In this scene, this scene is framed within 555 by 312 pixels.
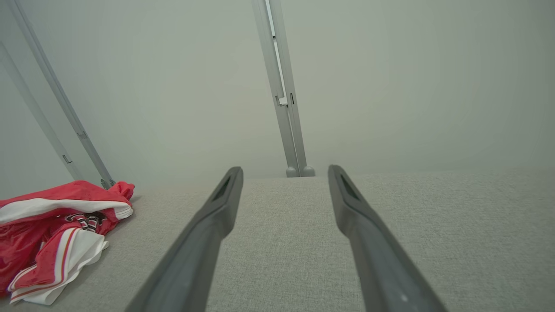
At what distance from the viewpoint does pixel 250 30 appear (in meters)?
0.632

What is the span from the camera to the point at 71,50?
84.0 cm

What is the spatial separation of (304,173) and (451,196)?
49.9 cm

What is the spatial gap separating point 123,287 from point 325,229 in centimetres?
28.7

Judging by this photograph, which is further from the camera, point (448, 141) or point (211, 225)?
point (448, 141)

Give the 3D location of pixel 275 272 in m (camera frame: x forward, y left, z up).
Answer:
(0.254, 0.002, -0.139)

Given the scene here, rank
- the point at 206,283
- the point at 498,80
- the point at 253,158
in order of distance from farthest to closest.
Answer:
1. the point at 253,158
2. the point at 498,80
3. the point at 206,283

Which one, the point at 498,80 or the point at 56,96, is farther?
the point at 56,96

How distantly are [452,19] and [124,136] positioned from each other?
124.1cm

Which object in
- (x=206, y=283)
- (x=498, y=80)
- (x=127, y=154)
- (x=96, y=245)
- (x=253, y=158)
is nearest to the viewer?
(x=206, y=283)

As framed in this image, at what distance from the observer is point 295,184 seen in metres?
0.446

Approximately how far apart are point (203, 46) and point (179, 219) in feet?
1.845

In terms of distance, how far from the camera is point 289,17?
0.590 m

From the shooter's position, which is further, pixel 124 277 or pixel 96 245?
pixel 96 245

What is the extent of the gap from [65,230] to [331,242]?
1.381ft

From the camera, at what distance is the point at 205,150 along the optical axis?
0.870 meters

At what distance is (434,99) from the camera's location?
0.576 meters

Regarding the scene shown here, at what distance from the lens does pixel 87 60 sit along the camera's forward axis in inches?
33.04

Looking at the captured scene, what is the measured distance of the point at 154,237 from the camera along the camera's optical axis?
0.365m

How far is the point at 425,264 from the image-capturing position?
8.80 inches

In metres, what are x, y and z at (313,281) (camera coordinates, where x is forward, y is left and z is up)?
(0.234, -0.039, -0.139)

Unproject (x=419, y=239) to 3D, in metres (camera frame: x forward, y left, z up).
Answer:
(0.253, -0.171, -0.101)

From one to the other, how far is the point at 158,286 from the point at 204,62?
0.775 metres
